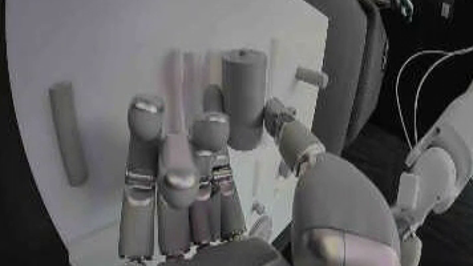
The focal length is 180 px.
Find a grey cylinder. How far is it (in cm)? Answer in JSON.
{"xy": [242, 69], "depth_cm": 11.9}
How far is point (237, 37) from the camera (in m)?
0.151
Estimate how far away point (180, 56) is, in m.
0.120
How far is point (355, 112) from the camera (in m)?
0.880
